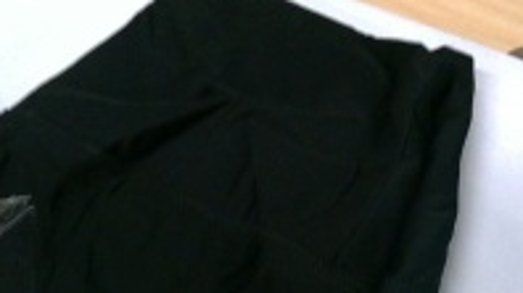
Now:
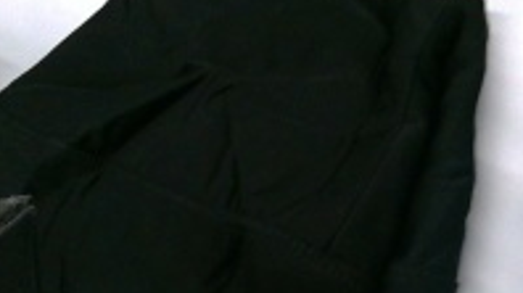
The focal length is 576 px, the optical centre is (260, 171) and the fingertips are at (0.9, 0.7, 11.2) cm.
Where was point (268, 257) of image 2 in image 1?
[282, 265]
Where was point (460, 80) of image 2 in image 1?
[450, 127]
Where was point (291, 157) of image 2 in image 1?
[304, 180]
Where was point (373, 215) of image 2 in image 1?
[373, 236]
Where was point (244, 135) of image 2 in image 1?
[262, 157]
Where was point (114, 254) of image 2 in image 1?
[140, 252]
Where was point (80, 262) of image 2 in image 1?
[107, 257]
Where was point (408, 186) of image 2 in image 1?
[402, 214]
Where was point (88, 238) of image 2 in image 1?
[115, 236]
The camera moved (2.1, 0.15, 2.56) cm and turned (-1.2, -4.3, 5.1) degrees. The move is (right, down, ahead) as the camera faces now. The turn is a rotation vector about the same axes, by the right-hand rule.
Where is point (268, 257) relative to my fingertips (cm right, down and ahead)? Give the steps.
Match in image 1: (282, 265)
Lens distortion: small
Without the rotation = (282, 265) rotated by (1.2, 4.3, -5.1) degrees = (333, 249)
Disparity in x = 333 - 268 = 65 px
Pixels from centre = 333 - 260 = 73 px
Depth = (focal length * move right - pixels from centre * move ahead) / disparity = (576 * 2.1 - 73 * 2.56) / 65 = (1209.6 - 186.88) / 65 = 1022.72 / 65 = 15.7 cm
Right of the camera = (x - centre x) * depth / focal length = (268 - 260) * 15.7 / 576 = 0.2 cm
Down from the camera = (y - centre y) * depth / focal length = (257 - 171) * 15.7 / 576 = 2.3 cm
Offset = (right, down, depth) - fingertips = (0.2, 2.3, 15.7) - (0.9, 0.7, 11.2) = (-0.7, 1.6, 4.5) cm
Would the fingertips close on that exact spot? no
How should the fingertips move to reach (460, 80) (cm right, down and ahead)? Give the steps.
Match in image 1: (450, 127)
Lens distortion: small
Without the rotation = (450, 127) rotated by (1.2, 4.3, -5.1) degrees = (494, 94)
Disparity in x = 494 - 460 = 34 px
Pixels from centre = 494 - 260 = 234 px
Depth = (focal length * move right - pixels from centre * move ahead) / disparity = (576 * 2.1 - 234 * 2.56) / 34 = (1209.6 - 599.04) / 34 = 610.56 / 34 = 18.0 cm
Right of the camera = (x - centre x) * depth / focal length = (460 - 260) * 18.0 / 576 = 6.2 cm
Down from the camera = (y - centre y) * depth / focal length = (80 - 171) * 18.0 / 576 = -2.8 cm
Offset = (right, down, depth) - fingertips = (6.2, -2.8, 18.0) - (0.9, 0.7, 11.2) = (5.3, -3.5, 6.8) cm
Would the fingertips close on that exact spot? no
